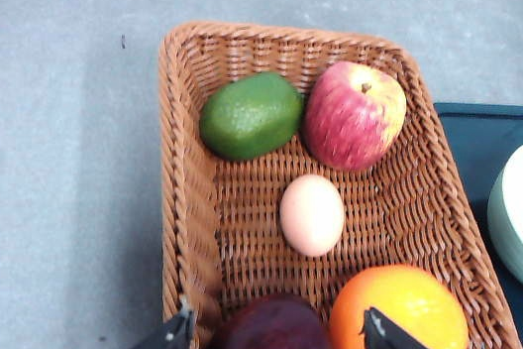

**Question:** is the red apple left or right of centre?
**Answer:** Right.

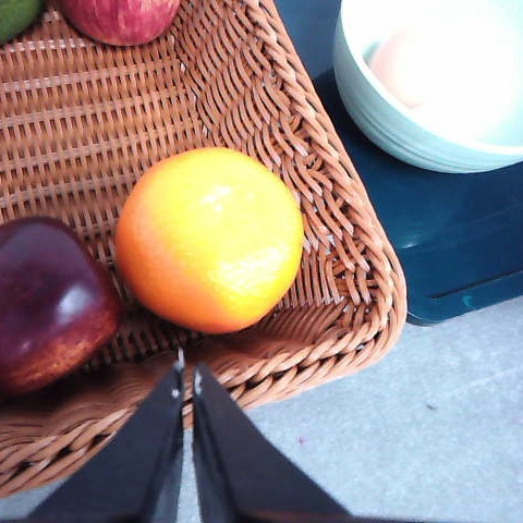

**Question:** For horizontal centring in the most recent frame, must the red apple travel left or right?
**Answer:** Right.

